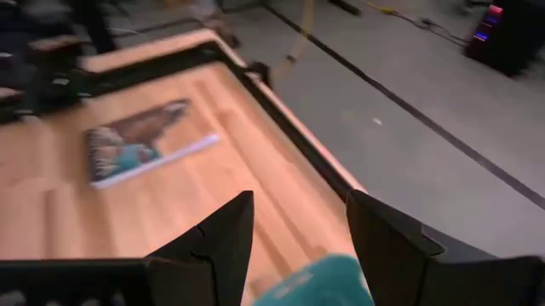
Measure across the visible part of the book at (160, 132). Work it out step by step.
Real size ≈ 20.6 cm
Edge pixels: (89, 161), (201, 117)
Size in the image = √((201 - 89)² + (161 - 117)²) = 120 px
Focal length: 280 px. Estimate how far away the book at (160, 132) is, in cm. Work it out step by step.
Distance from the camera = focal length × real size / size in the image = 280 × 20.6 / 120 = 48.1 cm
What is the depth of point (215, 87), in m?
0.615
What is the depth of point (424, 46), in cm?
238.2
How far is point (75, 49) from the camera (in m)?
0.442
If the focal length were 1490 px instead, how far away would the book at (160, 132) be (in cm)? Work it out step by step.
Distance from the camera = focal length × real size / size in the image = 1490 × 20.6 / 120 = 255.8 cm
